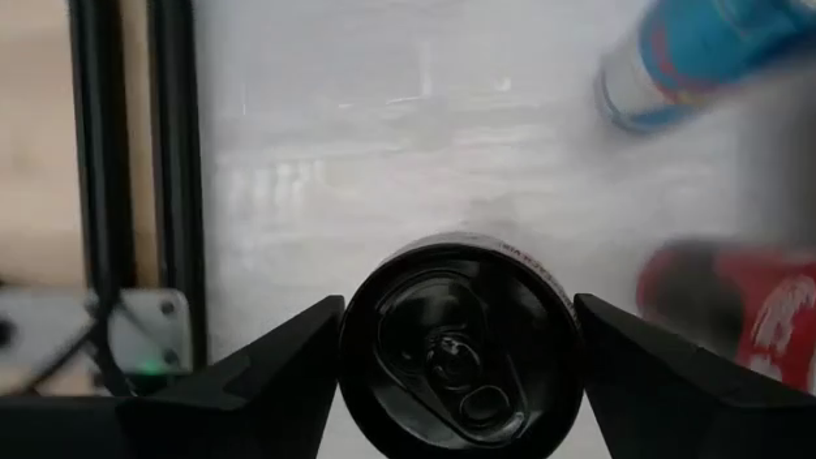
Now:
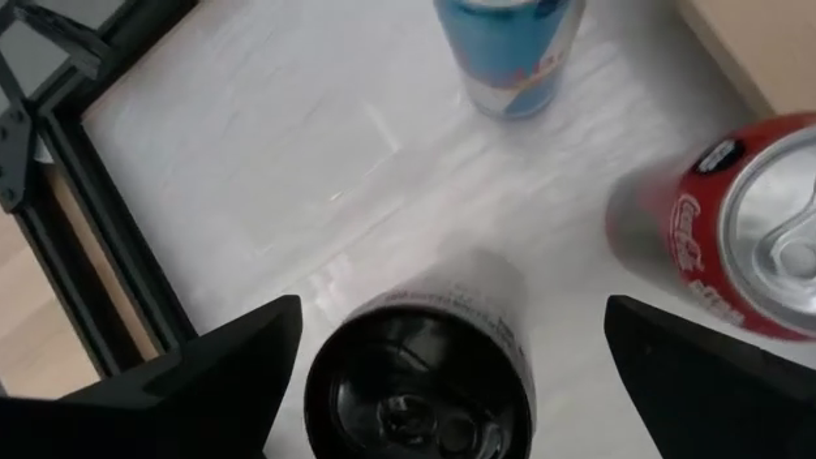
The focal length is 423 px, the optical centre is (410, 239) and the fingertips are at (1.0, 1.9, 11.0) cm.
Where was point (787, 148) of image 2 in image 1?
out of view
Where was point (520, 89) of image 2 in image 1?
[672, 102]
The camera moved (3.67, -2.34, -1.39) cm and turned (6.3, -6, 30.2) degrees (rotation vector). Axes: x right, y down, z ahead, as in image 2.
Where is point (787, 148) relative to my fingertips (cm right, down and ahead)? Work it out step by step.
In image 1: out of view, so can't triangulate
Depth ≈ 10.5 cm
Right of the camera = (x - centre x) × depth / focal length = (787 - 410) × 10.5 / 423 = 9.4 cm
Down from the camera = (y - centre y) × depth / focal length = (148 - 239) × 10.5 / 423 = -2.3 cm
Offset = (right, down, depth) - fingertips = (9.4, -2.3, 10.5) - (1.0, 1.9, 11.0) = (8.4, -4.2, -0.5) cm
Between the fingers? no
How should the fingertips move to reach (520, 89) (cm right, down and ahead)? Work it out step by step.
In image 1: (672, 102)
Lens distortion: small
Corrected for the turn = (672, 102) rotated by (-6.3, 6, -30.2) degrees = (624, 19)
Shift in x = 624 - 520 = 104 px
Pixels from centre = 624 - 410 = 214 px
Depth = (focal length × move right - pixels from centre × move ahead) / shift = (423 × 3.67 - 214 × (-1.39)) / 104 = (1552.41 - (-297.46)) / 104 = 1849.87 / 104 = 17.8 cm
Right of the camera = (x - centre x) × depth / focal length = (520 - 410) × 17.8 / 423 = 4.6 cm
Down from the camera = (y - centre y) × depth / focal length = (89 - 239) × 17.8 / 423 = -6.3 cm
Offset = (right, down, depth) - fingertips = (4.6, -6.3, 17.8) - (1.0, 1.9, 11.0) = (3.6, -8.2, 6.8) cm
Between the fingers? no
